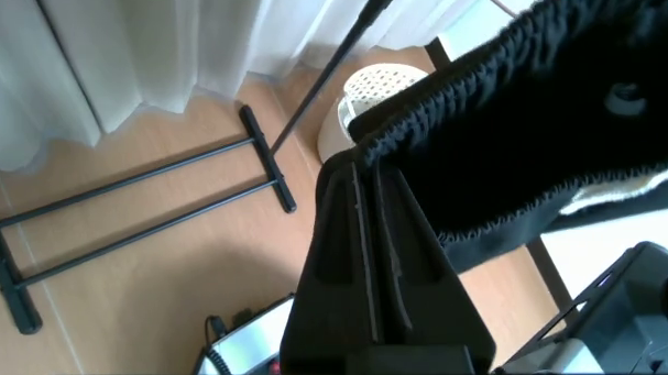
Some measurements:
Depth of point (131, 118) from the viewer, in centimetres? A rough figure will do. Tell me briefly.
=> I'd say 114 centimetres.
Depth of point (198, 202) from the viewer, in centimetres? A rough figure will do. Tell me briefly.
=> I'd say 112 centimetres.
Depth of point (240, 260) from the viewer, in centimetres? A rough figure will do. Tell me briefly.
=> I'd say 111 centimetres.
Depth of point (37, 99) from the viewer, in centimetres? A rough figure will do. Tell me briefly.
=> I'd say 88 centimetres.
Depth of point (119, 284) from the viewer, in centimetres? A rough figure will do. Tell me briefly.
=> I'd say 98 centimetres.
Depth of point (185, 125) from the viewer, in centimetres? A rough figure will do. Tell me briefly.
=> I'd say 119 centimetres.
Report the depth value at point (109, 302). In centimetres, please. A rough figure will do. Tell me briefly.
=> Looks like 96 centimetres.
